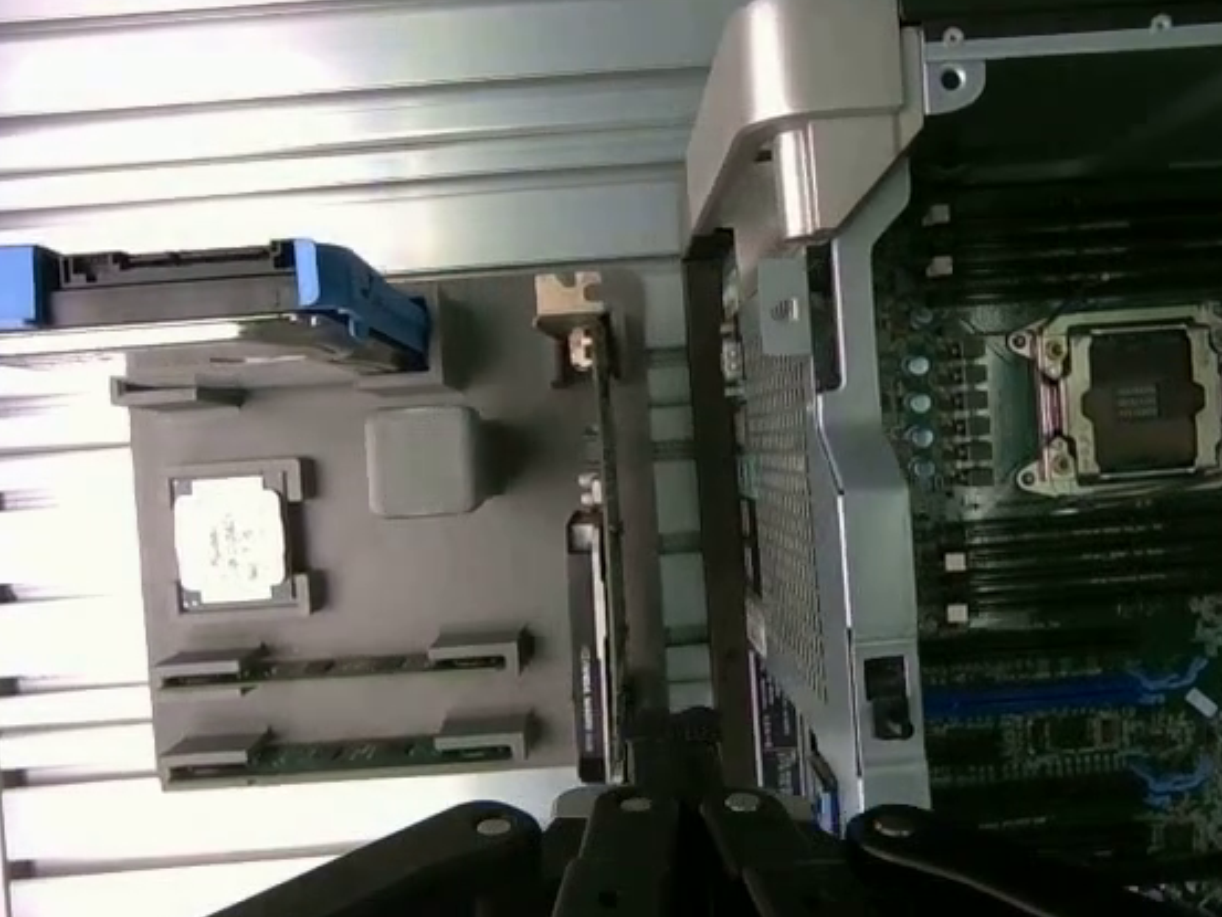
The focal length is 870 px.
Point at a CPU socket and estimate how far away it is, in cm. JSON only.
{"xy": [1134, 385], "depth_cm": 35.0}
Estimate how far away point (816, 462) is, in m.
0.221
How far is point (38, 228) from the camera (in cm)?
36.8
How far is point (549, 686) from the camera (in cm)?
36.1
